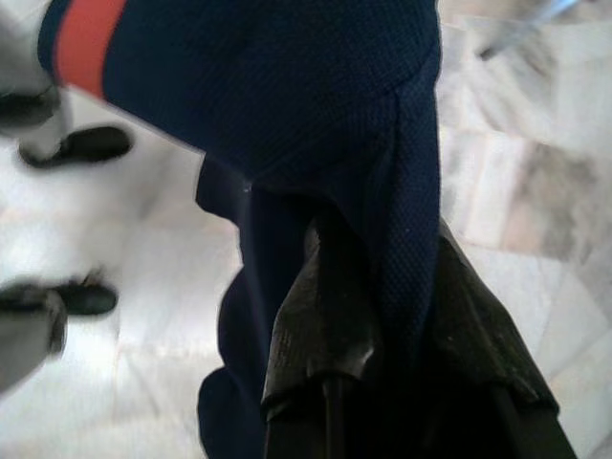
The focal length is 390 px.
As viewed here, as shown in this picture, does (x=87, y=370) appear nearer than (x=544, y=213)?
Yes

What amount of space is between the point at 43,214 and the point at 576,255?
1246 millimetres

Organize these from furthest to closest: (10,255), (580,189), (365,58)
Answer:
(580,189)
(10,255)
(365,58)

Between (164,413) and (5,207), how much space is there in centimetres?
48.4

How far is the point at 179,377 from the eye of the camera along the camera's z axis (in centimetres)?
76.5

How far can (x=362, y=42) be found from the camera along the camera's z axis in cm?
6.1

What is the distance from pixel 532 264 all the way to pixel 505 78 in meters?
0.483

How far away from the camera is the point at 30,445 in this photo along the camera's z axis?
696 mm

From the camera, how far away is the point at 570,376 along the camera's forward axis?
3.287ft

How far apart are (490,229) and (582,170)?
0.340 metres

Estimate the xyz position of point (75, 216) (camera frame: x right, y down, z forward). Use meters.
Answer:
(-0.429, -0.014, 0.707)

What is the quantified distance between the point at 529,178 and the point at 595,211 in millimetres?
231

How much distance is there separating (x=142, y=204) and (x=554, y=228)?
1.005 metres

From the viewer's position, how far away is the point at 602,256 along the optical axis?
3.429ft

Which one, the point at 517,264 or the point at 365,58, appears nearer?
the point at 365,58

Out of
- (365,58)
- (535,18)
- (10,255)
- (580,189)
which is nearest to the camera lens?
(365,58)

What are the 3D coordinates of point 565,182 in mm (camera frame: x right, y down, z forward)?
(690, -112, 1024)

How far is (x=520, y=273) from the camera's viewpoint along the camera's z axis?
97.8cm

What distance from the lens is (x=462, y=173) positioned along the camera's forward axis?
0.948 metres

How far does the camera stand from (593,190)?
3.429 ft

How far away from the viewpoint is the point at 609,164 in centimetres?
106.3

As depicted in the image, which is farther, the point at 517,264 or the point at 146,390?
the point at 517,264

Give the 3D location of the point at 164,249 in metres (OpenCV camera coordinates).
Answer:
(-0.281, 0.049, 0.758)
